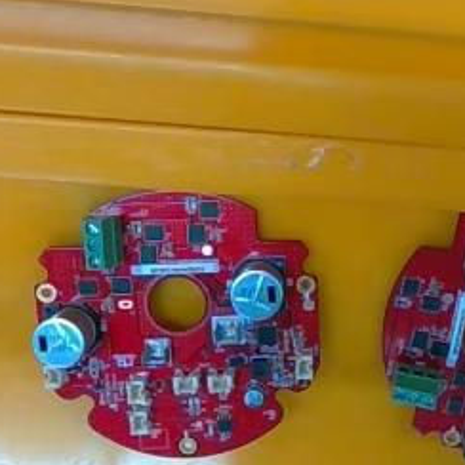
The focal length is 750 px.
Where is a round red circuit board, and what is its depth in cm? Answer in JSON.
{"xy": [225, 380], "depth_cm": 25.0}
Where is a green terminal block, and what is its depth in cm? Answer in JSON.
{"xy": [101, 244], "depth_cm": 23.1}
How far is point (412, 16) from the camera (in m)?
0.221
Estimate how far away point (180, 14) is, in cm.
21.7
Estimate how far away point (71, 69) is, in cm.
16.0
